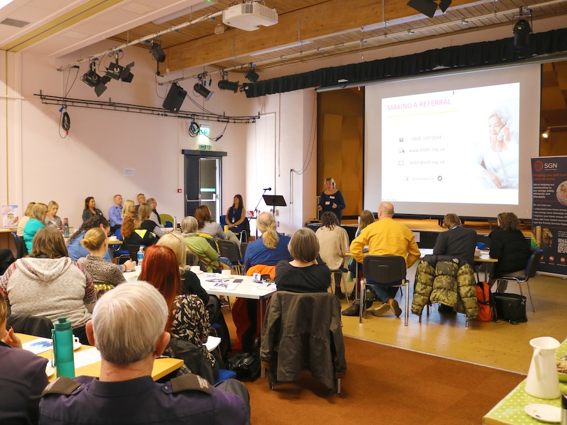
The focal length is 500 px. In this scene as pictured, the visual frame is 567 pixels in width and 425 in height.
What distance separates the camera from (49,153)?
9.84m

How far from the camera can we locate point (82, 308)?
3081 mm

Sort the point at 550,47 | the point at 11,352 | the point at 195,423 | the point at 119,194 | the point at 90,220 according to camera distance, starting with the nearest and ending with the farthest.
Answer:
the point at 195,423, the point at 11,352, the point at 90,220, the point at 550,47, the point at 119,194

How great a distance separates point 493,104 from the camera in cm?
868

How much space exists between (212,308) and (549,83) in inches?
458

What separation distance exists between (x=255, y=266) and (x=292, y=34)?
17.9 feet

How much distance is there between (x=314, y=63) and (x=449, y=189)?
4928 millimetres

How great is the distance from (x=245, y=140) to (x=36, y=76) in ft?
18.1

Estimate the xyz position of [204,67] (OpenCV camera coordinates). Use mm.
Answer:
(-1967, -3614, 12343)

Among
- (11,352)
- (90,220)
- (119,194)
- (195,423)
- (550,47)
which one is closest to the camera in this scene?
(195,423)

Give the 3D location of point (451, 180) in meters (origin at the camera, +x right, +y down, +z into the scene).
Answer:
(3.07, -0.60, 9.14)

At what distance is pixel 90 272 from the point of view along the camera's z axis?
138 inches

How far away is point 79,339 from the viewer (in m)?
3.02

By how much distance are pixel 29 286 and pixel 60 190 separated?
770cm

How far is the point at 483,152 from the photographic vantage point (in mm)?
8803

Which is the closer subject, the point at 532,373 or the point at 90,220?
the point at 532,373

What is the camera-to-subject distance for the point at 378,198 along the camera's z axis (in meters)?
10.2

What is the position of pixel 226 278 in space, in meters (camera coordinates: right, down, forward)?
(-0.54, 0.63, 4.70)

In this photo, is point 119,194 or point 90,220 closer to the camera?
point 90,220

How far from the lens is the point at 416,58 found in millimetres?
9381

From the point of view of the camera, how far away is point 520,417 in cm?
167

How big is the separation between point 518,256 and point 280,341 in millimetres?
3858

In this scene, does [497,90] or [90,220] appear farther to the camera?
[497,90]
